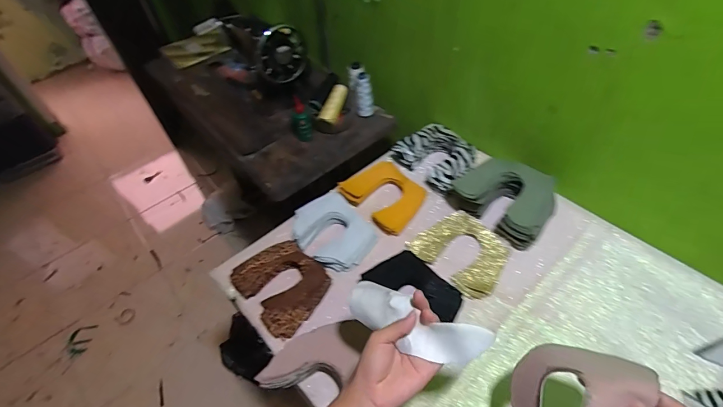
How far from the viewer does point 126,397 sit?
1.312 m

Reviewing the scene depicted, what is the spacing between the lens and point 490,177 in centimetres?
72.4

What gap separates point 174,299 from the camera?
1.491m

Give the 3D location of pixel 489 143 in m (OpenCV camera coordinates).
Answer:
(0.281, -0.131, 0.816)

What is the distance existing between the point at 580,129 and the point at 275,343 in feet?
2.090

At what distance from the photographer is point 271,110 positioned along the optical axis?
103.2 cm

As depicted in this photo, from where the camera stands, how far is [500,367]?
1.786 feet

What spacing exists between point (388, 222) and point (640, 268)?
445 millimetres

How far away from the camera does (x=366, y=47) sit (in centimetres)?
103.0

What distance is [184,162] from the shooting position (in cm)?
218.3

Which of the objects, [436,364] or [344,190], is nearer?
[436,364]

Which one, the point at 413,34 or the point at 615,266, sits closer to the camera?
the point at 615,266

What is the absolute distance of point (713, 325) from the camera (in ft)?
1.824

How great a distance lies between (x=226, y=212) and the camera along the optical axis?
1.707m

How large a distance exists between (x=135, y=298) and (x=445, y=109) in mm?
1474

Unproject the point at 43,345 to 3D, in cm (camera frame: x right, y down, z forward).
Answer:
(-126.4, 56.6, 147.5)

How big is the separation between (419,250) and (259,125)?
58.4cm

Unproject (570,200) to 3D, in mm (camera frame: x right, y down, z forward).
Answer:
(418, -6, 740)

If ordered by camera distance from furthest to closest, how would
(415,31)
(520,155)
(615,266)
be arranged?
(415,31) > (520,155) > (615,266)

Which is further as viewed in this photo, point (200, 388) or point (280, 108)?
point (200, 388)

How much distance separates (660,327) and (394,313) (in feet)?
1.491

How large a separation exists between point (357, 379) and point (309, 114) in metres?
0.699

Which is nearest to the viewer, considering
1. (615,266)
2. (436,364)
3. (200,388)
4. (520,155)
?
(436,364)
